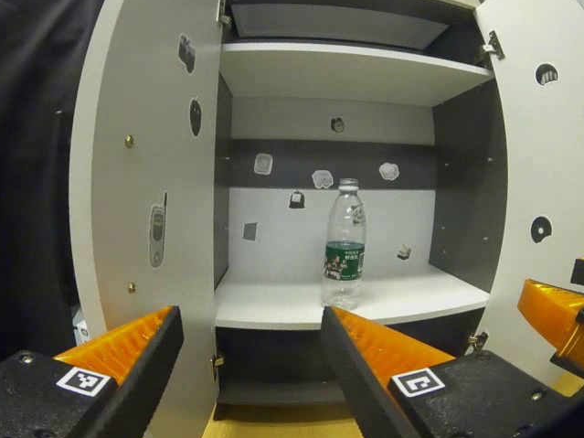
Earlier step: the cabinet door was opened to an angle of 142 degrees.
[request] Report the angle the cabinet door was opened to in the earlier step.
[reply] 142 degrees
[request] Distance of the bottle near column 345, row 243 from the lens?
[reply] About 412 mm from the camera.
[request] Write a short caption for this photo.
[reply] A clear bottle with a green label stands on a white shelf inside an open cabinet.
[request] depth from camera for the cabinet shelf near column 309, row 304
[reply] Around 461 mm.
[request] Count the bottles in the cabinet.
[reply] There is one bottle in the cabinet.
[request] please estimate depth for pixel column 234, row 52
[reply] The camera is 365 mm from pixel column 234, row 52.
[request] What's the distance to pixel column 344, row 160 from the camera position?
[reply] The depth is 625 mm.
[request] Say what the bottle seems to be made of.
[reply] Clear plastic
